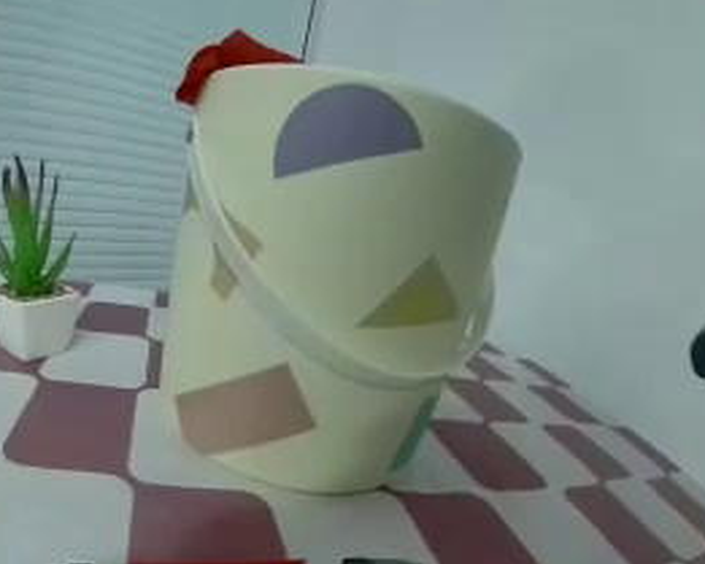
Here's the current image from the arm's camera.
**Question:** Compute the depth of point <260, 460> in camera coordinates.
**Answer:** Approximately 18.1 cm

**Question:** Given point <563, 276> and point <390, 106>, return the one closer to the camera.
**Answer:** Point <390, 106>

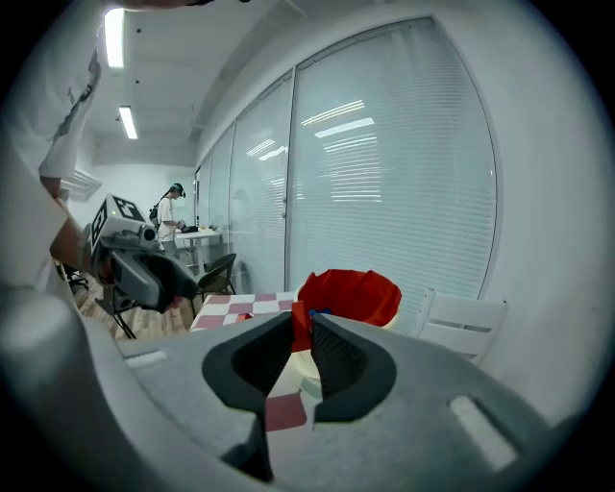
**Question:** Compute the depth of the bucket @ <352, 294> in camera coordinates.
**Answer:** Approximately 30.6 cm

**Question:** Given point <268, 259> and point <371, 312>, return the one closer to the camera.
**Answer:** Point <371, 312>

